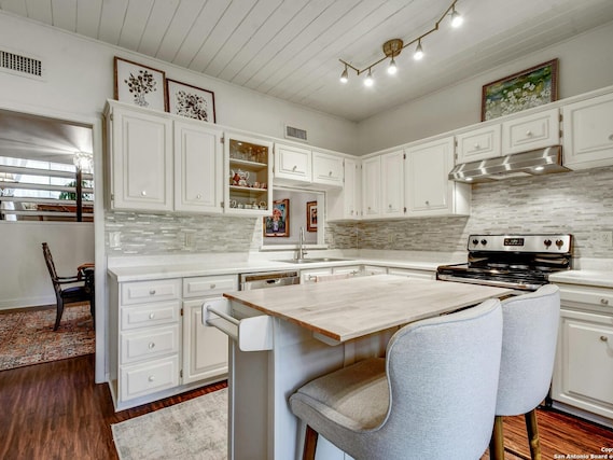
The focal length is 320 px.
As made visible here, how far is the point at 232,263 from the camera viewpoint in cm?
311

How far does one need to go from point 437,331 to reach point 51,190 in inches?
262

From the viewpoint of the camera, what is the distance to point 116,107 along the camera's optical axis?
7.59 feet

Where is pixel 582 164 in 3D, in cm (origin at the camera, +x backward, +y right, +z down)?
(-231, 197, -47)

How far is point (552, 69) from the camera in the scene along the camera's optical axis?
8.65ft

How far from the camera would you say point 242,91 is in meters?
3.34

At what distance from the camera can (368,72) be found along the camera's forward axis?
119 inches

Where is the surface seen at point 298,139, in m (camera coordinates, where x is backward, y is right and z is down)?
(-3.75, -0.09, -1.06)

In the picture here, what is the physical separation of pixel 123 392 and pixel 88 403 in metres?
0.36

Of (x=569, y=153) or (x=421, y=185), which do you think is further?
(x=421, y=185)

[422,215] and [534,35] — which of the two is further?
[422,215]

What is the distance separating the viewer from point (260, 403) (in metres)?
1.23

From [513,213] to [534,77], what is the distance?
3.82 ft

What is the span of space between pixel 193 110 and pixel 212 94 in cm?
29

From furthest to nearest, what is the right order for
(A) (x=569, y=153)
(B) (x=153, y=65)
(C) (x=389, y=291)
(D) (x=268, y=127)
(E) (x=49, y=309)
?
(E) (x=49, y=309), (D) (x=268, y=127), (B) (x=153, y=65), (A) (x=569, y=153), (C) (x=389, y=291)

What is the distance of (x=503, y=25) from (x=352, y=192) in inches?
79.9

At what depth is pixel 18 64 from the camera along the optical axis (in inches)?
88.3

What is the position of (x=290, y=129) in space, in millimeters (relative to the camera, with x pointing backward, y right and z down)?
(-3708, -191, -1166)

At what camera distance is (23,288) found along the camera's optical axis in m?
5.01

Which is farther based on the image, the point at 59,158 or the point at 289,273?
the point at 59,158

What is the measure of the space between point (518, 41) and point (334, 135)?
6.84 feet

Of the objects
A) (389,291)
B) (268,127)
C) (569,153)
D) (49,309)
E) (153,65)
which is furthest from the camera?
(49,309)

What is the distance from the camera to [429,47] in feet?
8.66
